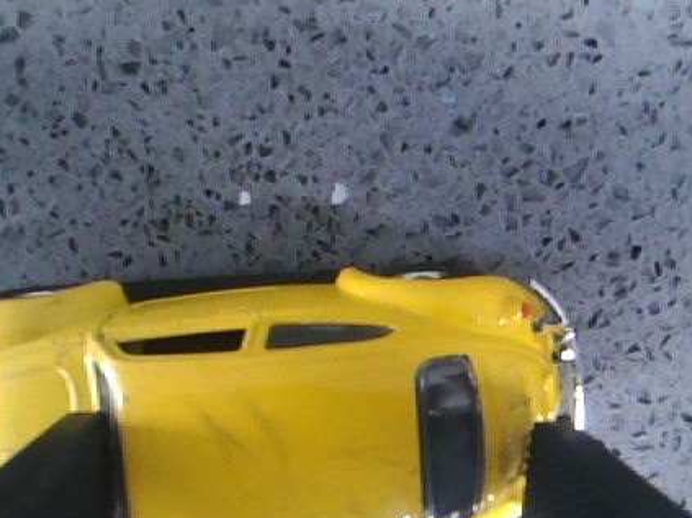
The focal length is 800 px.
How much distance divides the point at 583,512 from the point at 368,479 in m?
0.029

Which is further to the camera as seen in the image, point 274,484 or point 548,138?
point 548,138

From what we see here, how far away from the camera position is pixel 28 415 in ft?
0.373

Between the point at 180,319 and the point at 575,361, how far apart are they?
0.070 meters

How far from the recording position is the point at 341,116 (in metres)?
0.145

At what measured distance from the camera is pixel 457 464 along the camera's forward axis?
112 mm

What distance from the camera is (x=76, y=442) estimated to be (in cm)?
9.9

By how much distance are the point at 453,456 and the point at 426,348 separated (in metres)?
0.015

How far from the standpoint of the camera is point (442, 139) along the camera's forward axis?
14.5 cm

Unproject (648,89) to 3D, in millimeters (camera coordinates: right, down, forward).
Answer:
(52, -29, 143)

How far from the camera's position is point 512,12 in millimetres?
142

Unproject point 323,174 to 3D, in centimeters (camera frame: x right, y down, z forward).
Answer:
(-0.4, -1.5, 14.7)

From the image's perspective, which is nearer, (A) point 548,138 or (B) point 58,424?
(B) point 58,424

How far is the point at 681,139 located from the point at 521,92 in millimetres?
29

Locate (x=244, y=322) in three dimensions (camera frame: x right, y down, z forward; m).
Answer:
(-0.015, 0.009, 0.115)

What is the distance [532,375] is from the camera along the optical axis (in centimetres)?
11.7

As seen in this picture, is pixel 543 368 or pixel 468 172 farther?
pixel 468 172

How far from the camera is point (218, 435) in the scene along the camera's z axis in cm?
10.8

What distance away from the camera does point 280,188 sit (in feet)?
0.483

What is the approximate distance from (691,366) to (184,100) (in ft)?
0.342
